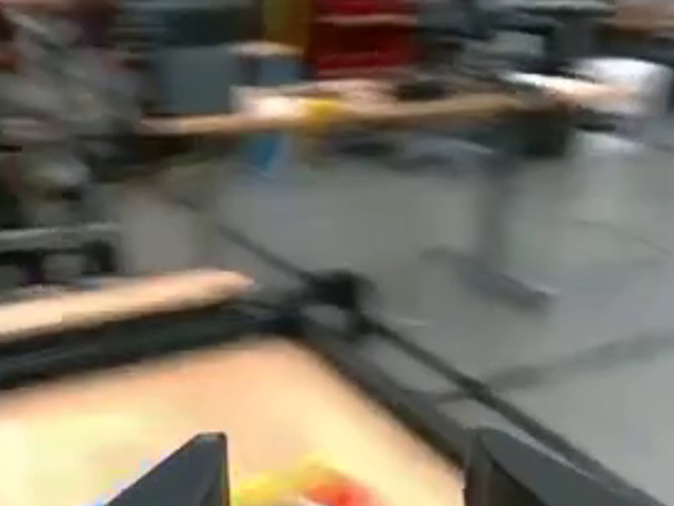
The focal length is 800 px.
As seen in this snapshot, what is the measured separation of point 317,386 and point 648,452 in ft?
5.725

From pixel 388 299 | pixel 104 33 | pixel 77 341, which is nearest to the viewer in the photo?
pixel 77 341

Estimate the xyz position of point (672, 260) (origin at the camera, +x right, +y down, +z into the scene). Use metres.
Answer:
(1.404, 0.041, 3.516)

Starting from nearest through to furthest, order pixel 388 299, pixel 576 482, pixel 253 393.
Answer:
1. pixel 576 482
2. pixel 253 393
3. pixel 388 299

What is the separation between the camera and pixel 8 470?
498 mm

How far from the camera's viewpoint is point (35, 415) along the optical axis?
0.564m

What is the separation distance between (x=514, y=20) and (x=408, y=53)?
0.703 meters

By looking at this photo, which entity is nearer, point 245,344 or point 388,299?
point 245,344

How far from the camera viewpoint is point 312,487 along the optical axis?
49.0 cm

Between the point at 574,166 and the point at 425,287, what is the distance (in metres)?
2.265

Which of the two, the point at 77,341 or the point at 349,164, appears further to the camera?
the point at 349,164

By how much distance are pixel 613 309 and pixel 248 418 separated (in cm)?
264.0

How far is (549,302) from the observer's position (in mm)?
3062

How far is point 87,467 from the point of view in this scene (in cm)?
50.5

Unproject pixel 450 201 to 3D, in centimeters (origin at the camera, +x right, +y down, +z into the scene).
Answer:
(59.0, -26.4, 436.5)

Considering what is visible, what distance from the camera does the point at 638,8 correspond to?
5.745m

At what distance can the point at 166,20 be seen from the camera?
227.9 cm

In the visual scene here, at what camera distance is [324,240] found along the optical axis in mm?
3764

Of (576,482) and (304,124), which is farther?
(304,124)

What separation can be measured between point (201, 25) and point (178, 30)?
0.068 meters

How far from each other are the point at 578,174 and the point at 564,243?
1311mm

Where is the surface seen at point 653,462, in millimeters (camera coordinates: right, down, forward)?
(796, 535, 2059)

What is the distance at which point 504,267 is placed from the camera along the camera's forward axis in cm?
334.6
